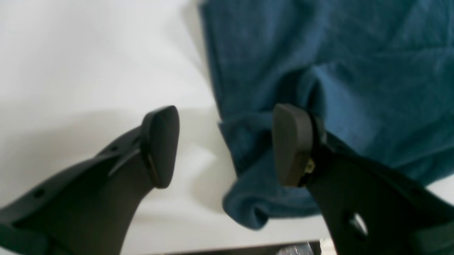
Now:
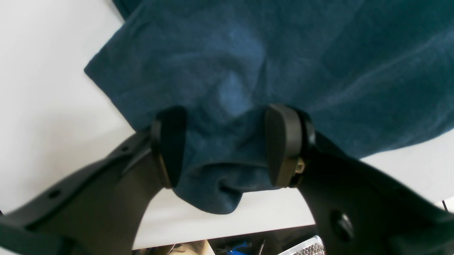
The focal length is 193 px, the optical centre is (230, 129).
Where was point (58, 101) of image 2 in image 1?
[94, 121]
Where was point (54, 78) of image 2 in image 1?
[98, 103]
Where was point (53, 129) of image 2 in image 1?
[78, 142]
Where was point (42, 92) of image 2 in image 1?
[81, 111]
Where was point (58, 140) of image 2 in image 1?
[80, 152]
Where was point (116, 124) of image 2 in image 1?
hidden
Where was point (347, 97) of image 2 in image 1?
hidden
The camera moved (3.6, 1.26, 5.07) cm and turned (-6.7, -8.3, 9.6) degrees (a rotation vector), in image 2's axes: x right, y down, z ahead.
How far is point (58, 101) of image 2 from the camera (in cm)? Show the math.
Same point in image 1: (94, 121)
Lens distortion: small
With the camera's turn undone = (94, 121) rotated by (6.7, 8.3, -9.6) degrees = (130, 119)
Parallax in x = 130 - 58 = 72 px
Pixels from centre = 130 - 230 = -100 px
Depth = (focal length * move right - pixels from centre * move ahead) / parallax = (193 * 3.6 - (-100) * 5.07) / 72 = (694.8 - (-507)) / 72 = 1201.8 / 72 = 16.7 cm
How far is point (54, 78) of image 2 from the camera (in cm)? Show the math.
Same point in image 1: (98, 103)
Lens distortion: small
With the camera's turn undone = (98, 103) rotated by (6.7, 8.3, -9.6) degrees = (130, 102)
Parallax in x = 130 - 54 = 76 px
Pixels from centre = 130 - 230 = -100 px
Depth = (focal length * move right - pixels from centre * move ahead) / parallax = (193 * 3.6 - (-100) * 5.07) / 76 = (694.8 - (-507)) / 76 = 1201.8 / 76 = 15.8 cm
